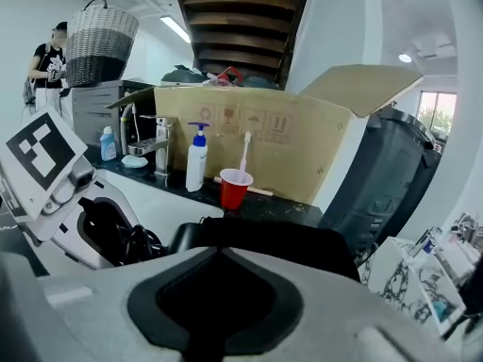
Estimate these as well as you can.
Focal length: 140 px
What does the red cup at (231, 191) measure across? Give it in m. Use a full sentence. The estimated width of the red cup at (231, 191) is 0.056 m.
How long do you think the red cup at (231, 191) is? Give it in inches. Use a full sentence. The length of the red cup at (231, 191) is about 3.7 in.
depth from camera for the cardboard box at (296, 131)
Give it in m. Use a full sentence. Along the camera's viewing axis, the cardboard box at (296, 131) is 0.302 m out.
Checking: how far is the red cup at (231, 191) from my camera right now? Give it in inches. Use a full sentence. From the viewpoint of this photo, the red cup at (231, 191) is 12.0 in away.
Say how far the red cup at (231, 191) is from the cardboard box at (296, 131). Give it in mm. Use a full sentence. Measured in 3D, the distance from the red cup at (231, 191) to the cardboard box at (296, 131) is 207 mm.
